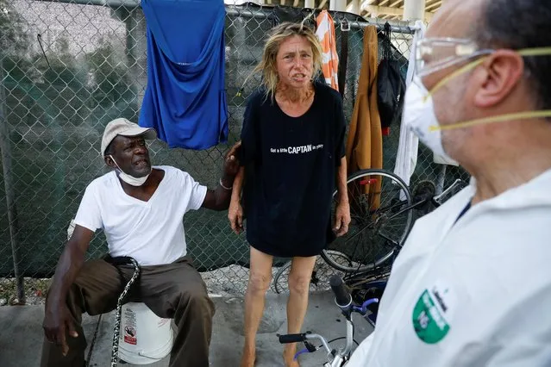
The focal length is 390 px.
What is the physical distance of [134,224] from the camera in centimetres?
240

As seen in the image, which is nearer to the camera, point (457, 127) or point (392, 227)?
point (457, 127)

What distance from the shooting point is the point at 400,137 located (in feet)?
11.1

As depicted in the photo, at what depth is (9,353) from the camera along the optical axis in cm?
253

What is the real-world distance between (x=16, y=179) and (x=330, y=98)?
243 cm

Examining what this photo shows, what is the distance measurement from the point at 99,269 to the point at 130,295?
0.82 feet

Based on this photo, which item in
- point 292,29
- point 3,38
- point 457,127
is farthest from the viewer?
point 3,38

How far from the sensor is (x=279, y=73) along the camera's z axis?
2168 millimetres

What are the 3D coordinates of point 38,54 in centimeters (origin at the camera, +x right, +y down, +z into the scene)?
(-169, -92, 274)

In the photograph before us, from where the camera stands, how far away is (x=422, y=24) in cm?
324

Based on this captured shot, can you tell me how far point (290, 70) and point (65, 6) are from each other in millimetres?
1761

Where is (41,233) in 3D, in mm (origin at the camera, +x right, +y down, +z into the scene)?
(-1856, 401, 3059)

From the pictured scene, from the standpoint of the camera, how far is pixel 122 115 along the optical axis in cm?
298

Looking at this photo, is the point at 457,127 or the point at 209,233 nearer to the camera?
the point at 457,127

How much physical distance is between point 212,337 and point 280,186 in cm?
137

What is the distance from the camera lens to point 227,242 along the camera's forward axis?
3432 mm

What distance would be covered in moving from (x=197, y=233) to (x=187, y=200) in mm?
882

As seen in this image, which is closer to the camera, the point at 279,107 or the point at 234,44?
the point at 279,107

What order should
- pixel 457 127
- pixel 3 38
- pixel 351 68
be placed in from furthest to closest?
pixel 351 68
pixel 3 38
pixel 457 127

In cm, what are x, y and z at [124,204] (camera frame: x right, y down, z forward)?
(-93, 13, 237)

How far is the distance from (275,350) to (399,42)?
9.26 ft

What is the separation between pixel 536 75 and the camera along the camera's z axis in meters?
0.66

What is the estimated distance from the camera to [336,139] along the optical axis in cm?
231
